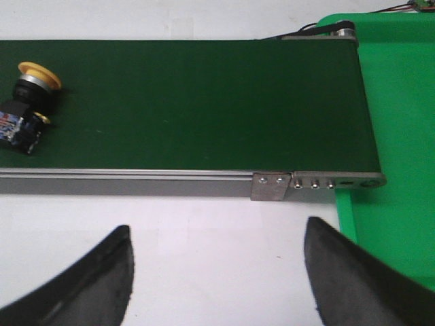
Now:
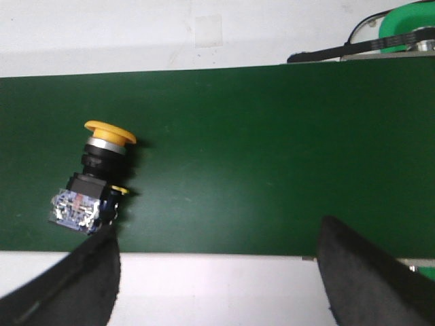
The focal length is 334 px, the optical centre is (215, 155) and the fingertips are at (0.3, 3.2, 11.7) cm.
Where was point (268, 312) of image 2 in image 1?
[222, 241]
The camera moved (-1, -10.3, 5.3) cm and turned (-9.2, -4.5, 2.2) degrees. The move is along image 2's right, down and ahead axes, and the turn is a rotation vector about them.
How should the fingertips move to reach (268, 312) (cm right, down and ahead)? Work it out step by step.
In image 1: (222, 241)
Lens distortion: small
Without the rotation = (222, 241) rotated by (9.2, 4.5, -2.2) degrees = (250, 185)
Disparity in y = 185 - 312 = -127 px
Pixels from centre = 185 - 155 = 30 px
Depth = (focal length * move down - pixels from centre * move ahead) / disparity = (334 * (-10.3) - 30 * 5.3) / (-127) = (-3440.2 - 159) / (-127) = -3599.2 / (-127) = 28.3 cm
Right of the camera = (x - centre x) * depth / focal length = (268 - 215) * 28.3 / 334 = 4.5 cm
Down from the camera = (y - centre y) * depth / focal length = (312 - 155) * 28.3 / 334 = 13.3 cm
Offset = (right, down, depth) - fingertips = (4.5, 13.3, 28.3) - (0.3, 3.2, 11.7) = (4.2, 10.1, 16.6) cm
Between the fingers? no
